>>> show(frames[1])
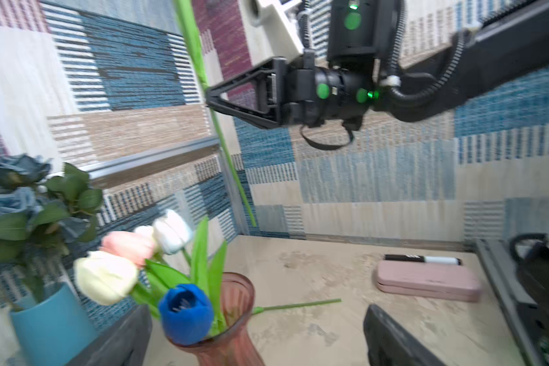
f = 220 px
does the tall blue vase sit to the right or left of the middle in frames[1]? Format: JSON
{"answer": "left"}

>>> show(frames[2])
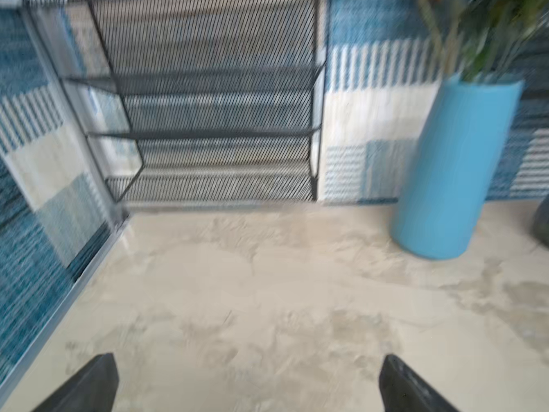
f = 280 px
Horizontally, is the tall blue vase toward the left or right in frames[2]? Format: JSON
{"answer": "right"}

